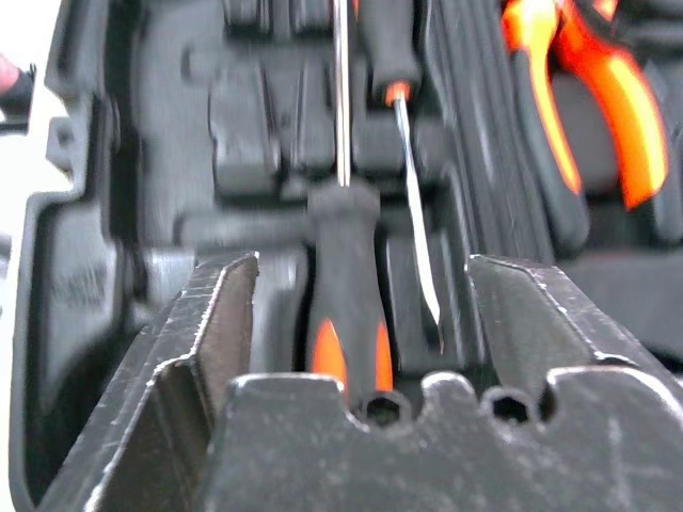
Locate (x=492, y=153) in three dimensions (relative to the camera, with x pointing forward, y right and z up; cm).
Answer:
(14.0, 5.2, 3.3)

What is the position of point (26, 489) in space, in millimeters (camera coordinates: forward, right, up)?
(105, -78, -60)

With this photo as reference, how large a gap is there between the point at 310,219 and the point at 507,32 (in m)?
0.107

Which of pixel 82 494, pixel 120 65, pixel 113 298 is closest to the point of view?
pixel 82 494

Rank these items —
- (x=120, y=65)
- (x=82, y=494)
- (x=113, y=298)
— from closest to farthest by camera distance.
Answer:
(x=82, y=494) → (x=113, y=298) → (x=120, y=65)

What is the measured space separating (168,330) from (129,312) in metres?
0.072

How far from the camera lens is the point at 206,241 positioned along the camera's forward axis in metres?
0.146

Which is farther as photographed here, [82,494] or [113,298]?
[113,298]

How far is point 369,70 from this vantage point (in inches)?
6.23

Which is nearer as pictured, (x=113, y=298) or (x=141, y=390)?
(x=141, y=390)

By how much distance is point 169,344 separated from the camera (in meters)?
0.063

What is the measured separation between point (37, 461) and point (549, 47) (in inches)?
8.50

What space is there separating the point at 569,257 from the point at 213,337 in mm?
118

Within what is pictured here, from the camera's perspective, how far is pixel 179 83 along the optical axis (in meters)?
0.167

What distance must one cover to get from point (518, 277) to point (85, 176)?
128 mm

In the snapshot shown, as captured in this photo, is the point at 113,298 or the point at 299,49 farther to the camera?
the point at 299,49

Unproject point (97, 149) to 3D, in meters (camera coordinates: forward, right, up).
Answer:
(0.138, -0.079, 0.034)

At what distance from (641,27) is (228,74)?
6.17 inches

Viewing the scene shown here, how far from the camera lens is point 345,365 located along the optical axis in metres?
0.118

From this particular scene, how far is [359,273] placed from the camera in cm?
13.1

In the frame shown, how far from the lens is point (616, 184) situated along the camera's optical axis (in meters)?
0.151

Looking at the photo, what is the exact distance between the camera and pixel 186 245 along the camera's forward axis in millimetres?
144

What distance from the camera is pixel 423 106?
6.12 inches
